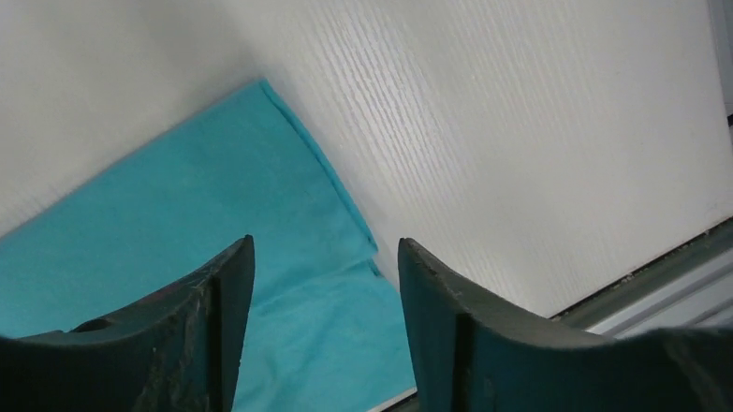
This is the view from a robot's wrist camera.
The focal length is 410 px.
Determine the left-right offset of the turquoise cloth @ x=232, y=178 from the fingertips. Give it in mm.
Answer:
left 50 mm
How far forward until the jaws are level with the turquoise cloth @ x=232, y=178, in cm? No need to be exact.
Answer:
6 cm
